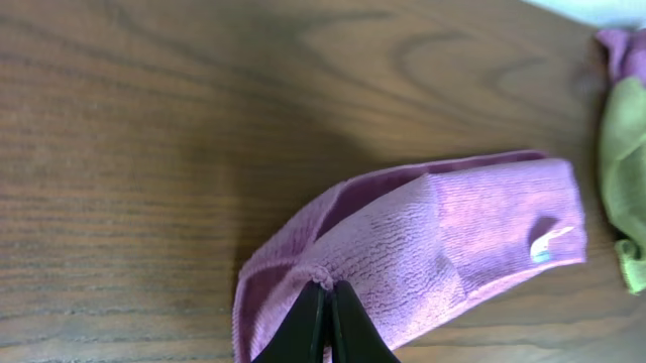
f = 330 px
how far is the lilac cloth at column 420, row 231 off the gripper centerline, left or right? No need to be exact.
Answer:
51 millimetres to the right
Is the lime-green cloth at column 622, row 149 left or right of the gripper, and by how much? No need to be exact.
Answer:
325 millimetres to the right
How far should the end effector advance along its axis to be level with the lilac cloth at column 420, row 231? No need to be exact.
Answer:
About 75 millimetres
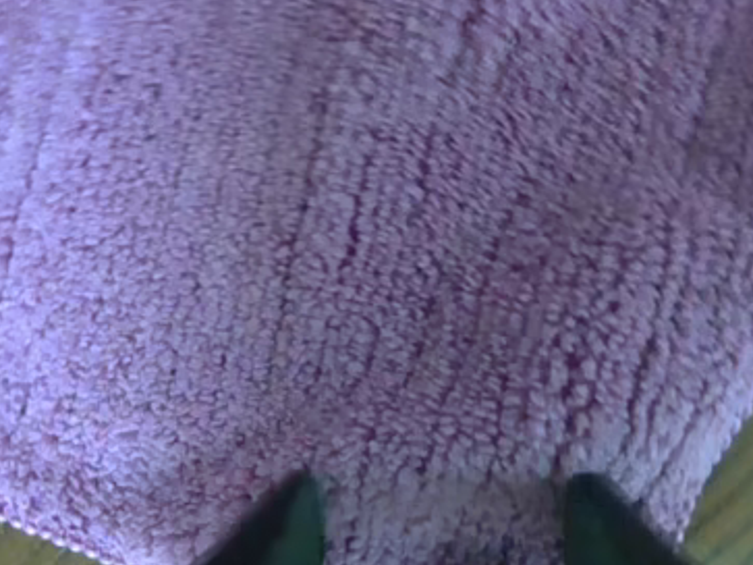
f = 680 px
how far is the lilac cloth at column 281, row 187 off the gripper centerline, left or right? No need to be exact.
Answer:
23 millimetres to the left
How far should the end effector advance along its axis to be level with the lilac cloth? No need to be exact.
Answer:
About 24 millimetres
